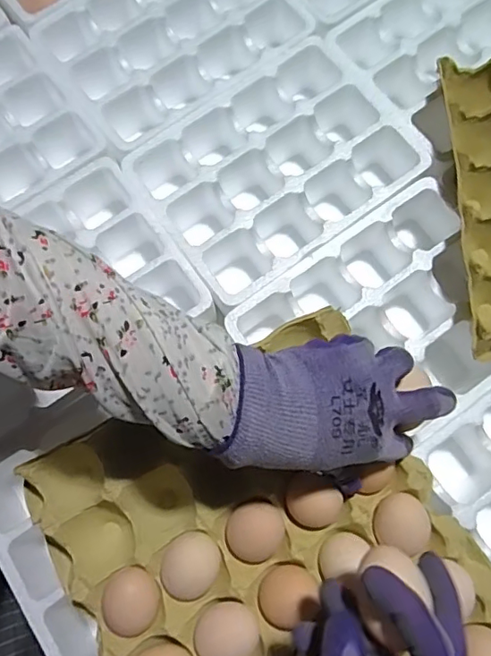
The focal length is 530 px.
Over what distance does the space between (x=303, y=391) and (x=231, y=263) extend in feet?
0.855

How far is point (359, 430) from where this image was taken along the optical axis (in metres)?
0.313

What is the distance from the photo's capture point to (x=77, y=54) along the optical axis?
20.98 inches

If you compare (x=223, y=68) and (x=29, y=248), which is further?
(x=223, y=68)

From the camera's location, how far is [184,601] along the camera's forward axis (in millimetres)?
380

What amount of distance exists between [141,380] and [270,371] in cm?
7.3

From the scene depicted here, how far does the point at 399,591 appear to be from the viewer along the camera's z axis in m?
0.260

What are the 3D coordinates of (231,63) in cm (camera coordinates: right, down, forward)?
(-1.4, -27.1, 53.5)

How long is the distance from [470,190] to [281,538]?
0.339m

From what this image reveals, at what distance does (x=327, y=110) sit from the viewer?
0.553m

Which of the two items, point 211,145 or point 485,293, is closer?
point 485,293

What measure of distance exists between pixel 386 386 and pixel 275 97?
366mm

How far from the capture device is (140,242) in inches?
21.38

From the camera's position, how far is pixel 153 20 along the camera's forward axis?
0.542m

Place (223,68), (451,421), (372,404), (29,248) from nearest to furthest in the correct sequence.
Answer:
(29,248), (372,404), (451,421), (223,68)

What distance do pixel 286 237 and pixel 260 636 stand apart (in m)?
0.362

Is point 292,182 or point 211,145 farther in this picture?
point 211,145

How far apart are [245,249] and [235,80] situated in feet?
0.549

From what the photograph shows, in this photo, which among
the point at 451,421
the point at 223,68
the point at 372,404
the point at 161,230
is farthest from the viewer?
the point at 223,68

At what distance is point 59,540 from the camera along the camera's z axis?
1.262ft

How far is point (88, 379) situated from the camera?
0.890 feet

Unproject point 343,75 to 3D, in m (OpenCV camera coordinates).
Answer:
(0.098, -0.250, 0.517)

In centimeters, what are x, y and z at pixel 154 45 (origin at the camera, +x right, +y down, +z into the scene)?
(-9.3, -29.1, 53.8)
